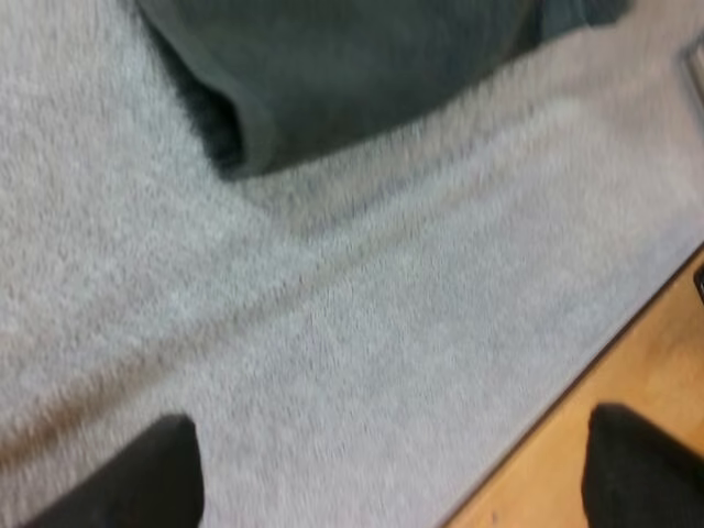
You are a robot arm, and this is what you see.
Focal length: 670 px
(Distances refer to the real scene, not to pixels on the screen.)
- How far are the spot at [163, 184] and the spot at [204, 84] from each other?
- roughly 4.9 centimetres
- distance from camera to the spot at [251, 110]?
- roughly 28.2 centimetres
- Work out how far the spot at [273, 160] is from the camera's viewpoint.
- roughly 29.4 centimetres
